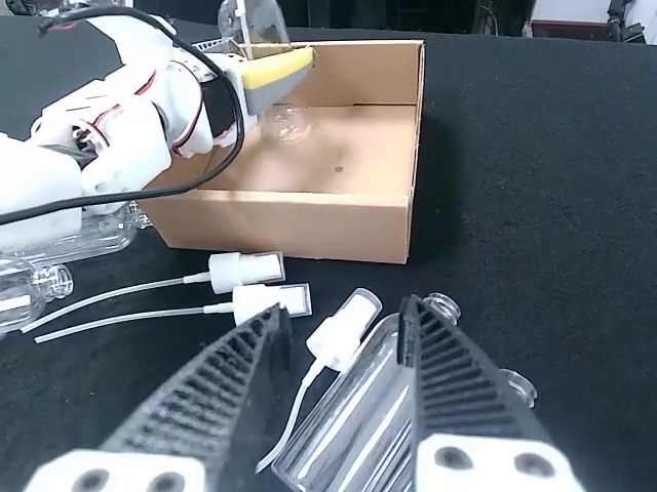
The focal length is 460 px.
Question: I want to know how far the spot at (498, 80) is from the camera.
Answer: Approximately 355 millimetres.

Question: what depth is the spot at (401, 252) at
Answer: Roughly 255 millimetres.

Question: The spot at (51, 387) and the spot at (321, 177): which of them is farther from the lens?
Answer: the spot at (321, 177)

Question: camera to the spot at (366, 122) distance pls
Answer: It's 339 millimetres away.

Question: From the camera, how far is the spot at (302, 128)?
Answer: Estimated at 339 millimetres.

